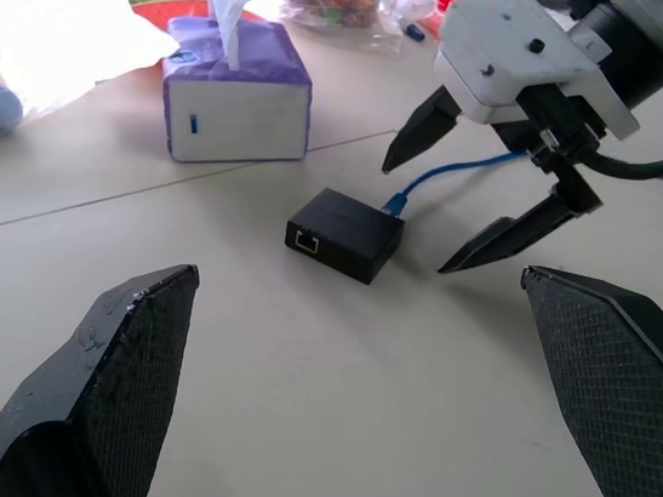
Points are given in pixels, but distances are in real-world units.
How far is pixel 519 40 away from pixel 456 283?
0.397 feet

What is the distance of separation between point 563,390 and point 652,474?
0.024m

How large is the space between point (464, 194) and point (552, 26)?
0.454 feet

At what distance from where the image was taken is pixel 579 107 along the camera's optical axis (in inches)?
7.63

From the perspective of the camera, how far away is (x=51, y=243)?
23.5cm

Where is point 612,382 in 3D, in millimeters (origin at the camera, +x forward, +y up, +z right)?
(72, -20, 42)

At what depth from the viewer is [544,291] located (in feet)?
0.308

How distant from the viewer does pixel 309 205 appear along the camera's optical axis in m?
0.264

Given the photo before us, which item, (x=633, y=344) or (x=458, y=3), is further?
(x=458, y=3)

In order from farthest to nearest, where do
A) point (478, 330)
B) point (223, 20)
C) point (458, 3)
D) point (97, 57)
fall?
point (97, 57), point (223, 20), point (478, 330), point (458, 3)

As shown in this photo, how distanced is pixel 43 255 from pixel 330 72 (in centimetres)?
30.6

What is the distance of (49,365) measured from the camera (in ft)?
0.207

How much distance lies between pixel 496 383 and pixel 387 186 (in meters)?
0.149

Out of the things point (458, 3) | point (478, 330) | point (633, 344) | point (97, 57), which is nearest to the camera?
point (633, 344)

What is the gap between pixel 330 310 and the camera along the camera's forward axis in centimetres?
22.7

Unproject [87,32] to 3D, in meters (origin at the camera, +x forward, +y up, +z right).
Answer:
(0.345, 0.161, -0.181)

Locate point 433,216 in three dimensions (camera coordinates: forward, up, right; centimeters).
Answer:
(29.6, 1.9, 6.2)

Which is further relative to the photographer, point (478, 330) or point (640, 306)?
point (478, 330)

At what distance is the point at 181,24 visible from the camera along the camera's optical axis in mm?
331

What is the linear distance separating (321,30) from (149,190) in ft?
1.028

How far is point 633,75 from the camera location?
210 millimetres

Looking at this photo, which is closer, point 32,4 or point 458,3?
point 458,3

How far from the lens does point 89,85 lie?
12.93 inches
